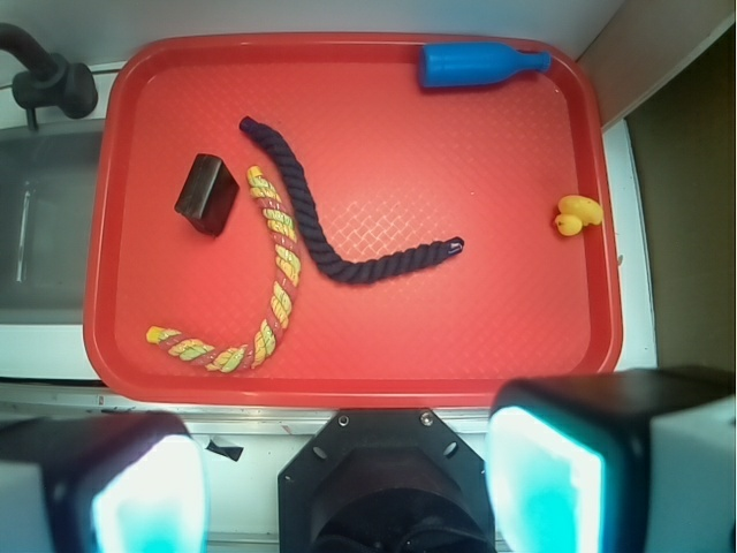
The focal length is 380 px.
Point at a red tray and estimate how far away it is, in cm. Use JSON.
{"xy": [346, 380], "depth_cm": 28.7}
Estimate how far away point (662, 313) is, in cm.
31.4
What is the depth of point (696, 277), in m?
0.279
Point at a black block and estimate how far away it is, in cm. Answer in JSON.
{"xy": [207, 194], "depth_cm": 26.5}
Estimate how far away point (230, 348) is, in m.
0.285
